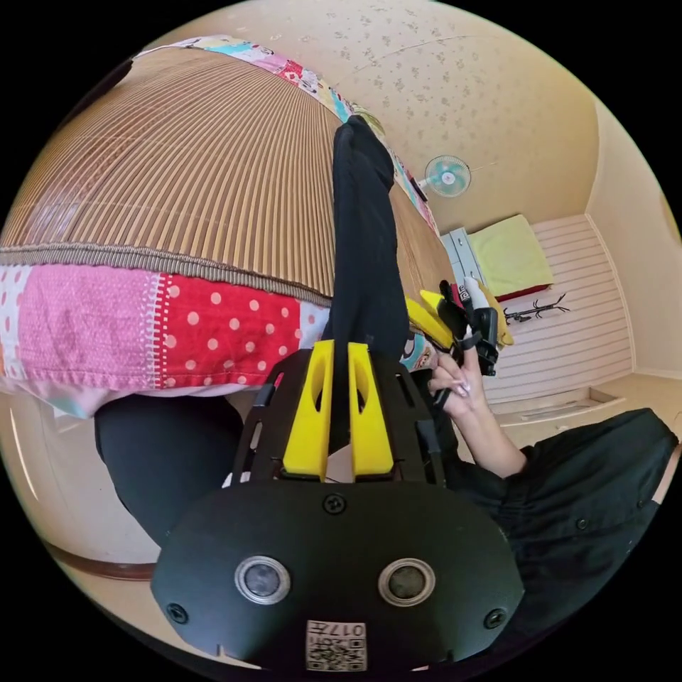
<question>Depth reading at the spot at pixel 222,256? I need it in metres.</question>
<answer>roughly 0.127 m</answer>
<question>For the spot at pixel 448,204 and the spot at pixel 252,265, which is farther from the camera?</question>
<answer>the spot at pixel 448,204</answer>
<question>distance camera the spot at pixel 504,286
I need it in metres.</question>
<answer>roughly 1.797 m</answer>
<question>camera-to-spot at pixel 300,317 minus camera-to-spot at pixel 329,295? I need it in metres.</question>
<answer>roughly -0.033 m</answer>
